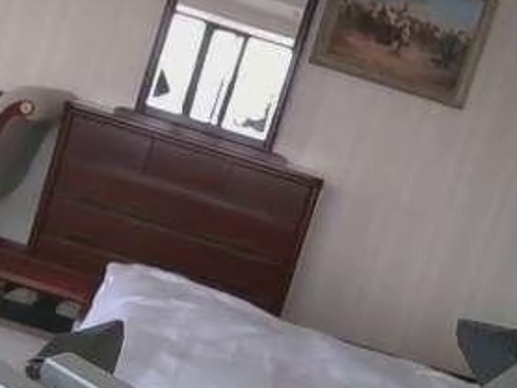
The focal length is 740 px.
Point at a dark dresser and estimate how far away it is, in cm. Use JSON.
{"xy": [144, 190], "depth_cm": 316.6}
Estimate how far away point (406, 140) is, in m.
3.65
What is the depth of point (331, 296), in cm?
370.1
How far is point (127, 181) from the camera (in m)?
3.16
